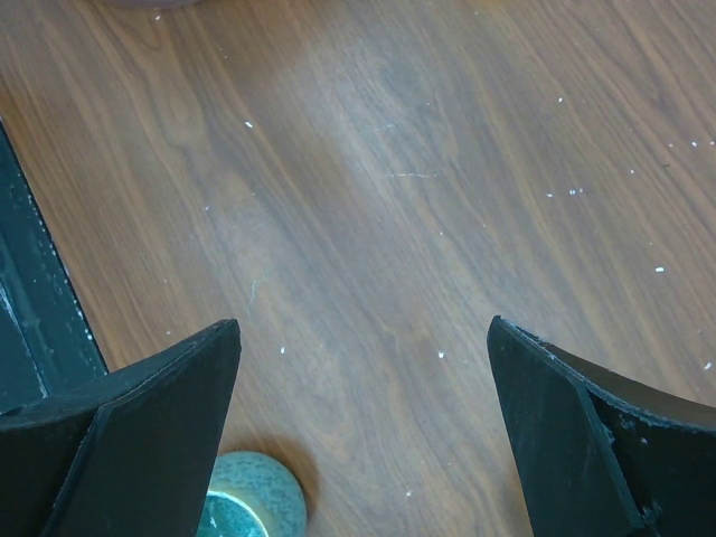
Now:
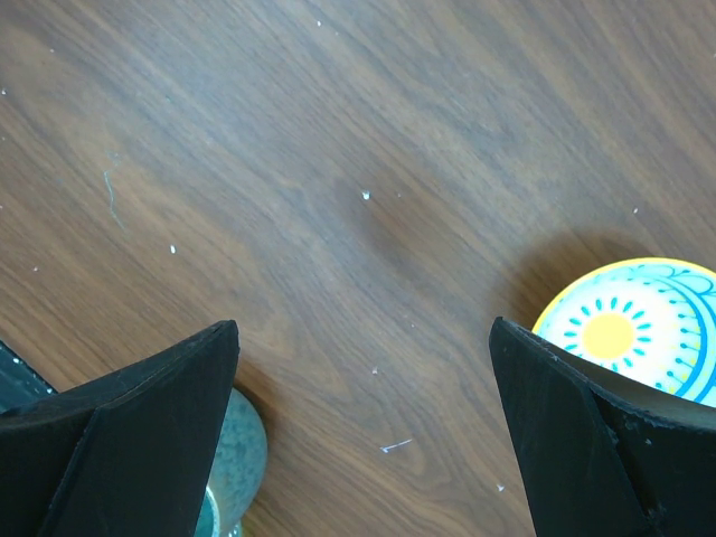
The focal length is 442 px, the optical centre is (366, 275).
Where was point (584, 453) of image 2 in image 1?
on the gripper
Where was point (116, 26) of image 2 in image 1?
[304, 193]
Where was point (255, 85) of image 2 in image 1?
[385, 257]
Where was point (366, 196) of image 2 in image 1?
[441, 355]
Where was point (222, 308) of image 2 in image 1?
[302, 405]
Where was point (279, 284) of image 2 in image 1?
[355, 401]
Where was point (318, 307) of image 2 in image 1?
[379, 427]
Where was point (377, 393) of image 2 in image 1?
[405, 513]
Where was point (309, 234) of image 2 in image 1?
[390, 370]
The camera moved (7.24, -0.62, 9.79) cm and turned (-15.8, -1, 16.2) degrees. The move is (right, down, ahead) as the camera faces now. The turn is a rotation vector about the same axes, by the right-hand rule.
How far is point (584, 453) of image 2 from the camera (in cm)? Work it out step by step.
In image 1: it moves with the camera, so can't triangulate
Depth by eye ≈ 8.5 cm
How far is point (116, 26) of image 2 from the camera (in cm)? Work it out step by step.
In image 1: (304, 193)
Lens distortion: small
Corrected for the turn = (304, 193) rotated by (15.8, 1, -16.2) degrees = (266, 81)
Parallax in x = 266 - 116 = 150 px
Pixels from centre = 266 - 366 = -100 px
Depth = (focal length · move right - pixels from centre · move ahead) / parallax = (442 · 7.24 - (-100) · 9.79) / 150 = (3200.08 - (-979)) / 150 = 4179.08 / 150 = 27.9 cm
